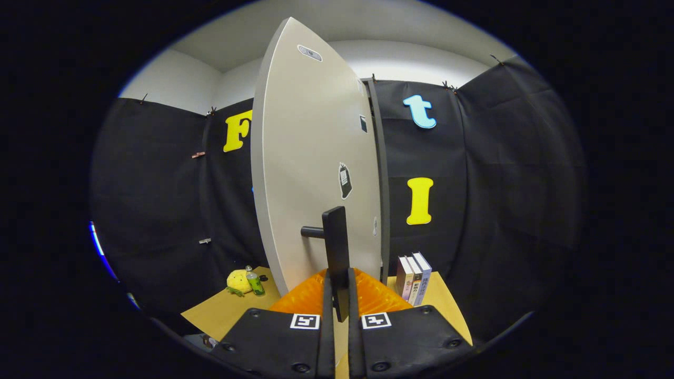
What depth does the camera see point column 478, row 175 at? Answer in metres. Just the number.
0.794
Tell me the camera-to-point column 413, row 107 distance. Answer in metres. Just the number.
0.855
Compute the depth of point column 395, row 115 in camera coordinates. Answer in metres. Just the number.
0.871
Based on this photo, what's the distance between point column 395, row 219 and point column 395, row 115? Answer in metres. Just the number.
0.692
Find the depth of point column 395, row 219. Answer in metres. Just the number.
0.928
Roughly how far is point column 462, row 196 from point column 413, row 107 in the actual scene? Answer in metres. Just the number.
0.700
